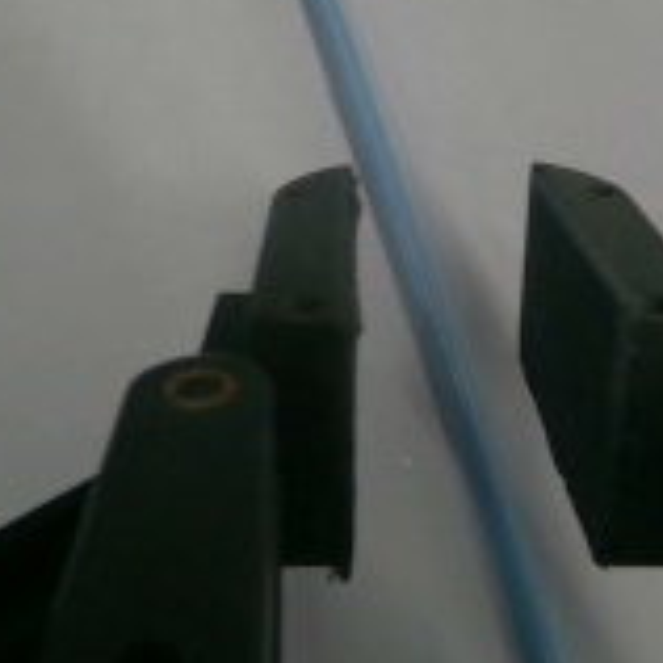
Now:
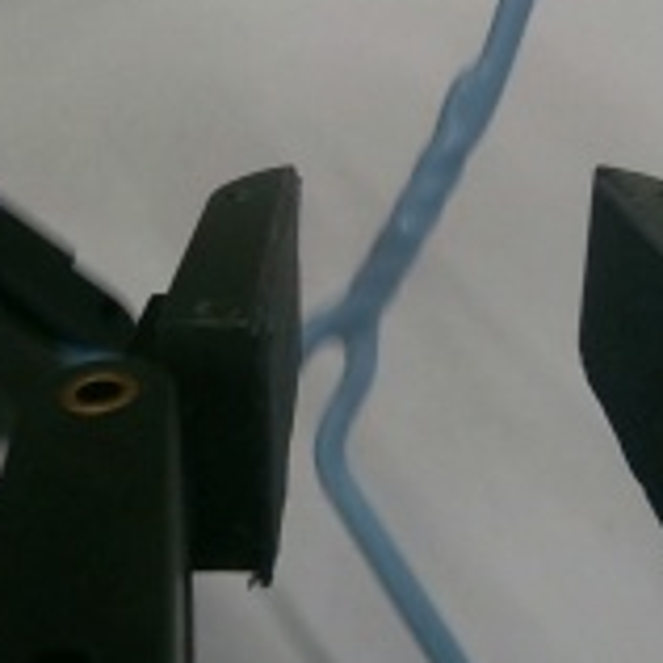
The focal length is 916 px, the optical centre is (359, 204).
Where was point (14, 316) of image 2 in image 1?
moved
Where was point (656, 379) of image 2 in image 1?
on the gripper
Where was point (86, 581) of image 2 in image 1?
on the gripper
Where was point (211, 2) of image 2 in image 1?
out of view
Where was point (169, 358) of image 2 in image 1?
on the gripper
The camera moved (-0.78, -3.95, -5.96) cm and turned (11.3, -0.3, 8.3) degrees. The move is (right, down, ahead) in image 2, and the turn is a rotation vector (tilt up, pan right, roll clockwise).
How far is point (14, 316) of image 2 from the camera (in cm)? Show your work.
Same point in image 1: it moved, so can't triangulate
Depth by eye ≈ 13.1 cm
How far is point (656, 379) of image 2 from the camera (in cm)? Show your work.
Same point in image 1: it moves with the camera, so can't triangulate
Depth by eye ≈ 8.6 cm
